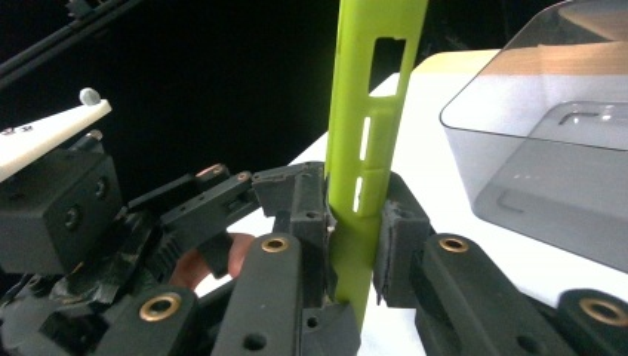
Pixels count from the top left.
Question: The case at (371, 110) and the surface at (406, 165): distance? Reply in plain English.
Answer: From the case at (371, 110) to the surface at (406, 165) it is 30.2 cm.

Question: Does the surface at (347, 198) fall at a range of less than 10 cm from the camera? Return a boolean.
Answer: true

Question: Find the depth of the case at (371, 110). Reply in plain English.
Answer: Seen from the camera, the case at (371, 110) lies at a depth of 7.6 cm.

